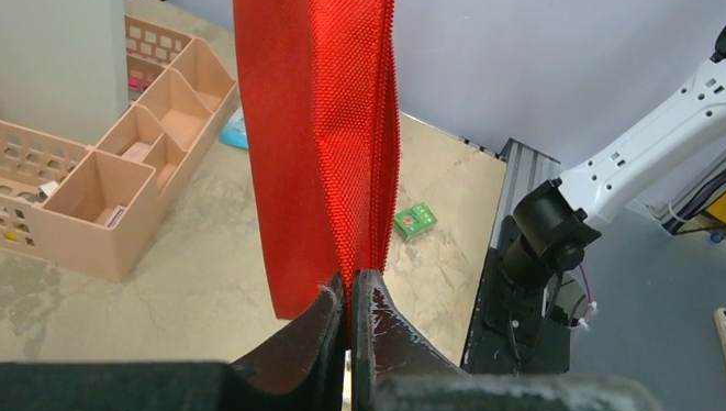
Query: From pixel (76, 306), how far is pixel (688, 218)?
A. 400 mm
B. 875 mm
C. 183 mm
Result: B
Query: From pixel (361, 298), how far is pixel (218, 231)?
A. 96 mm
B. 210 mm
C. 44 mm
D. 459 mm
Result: D
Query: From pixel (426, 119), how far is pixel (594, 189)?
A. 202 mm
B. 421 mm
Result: B
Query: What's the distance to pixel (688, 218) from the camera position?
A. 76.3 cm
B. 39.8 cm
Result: A
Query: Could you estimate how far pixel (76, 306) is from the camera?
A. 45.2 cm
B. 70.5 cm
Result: A
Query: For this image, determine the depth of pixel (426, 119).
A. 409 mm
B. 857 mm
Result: B
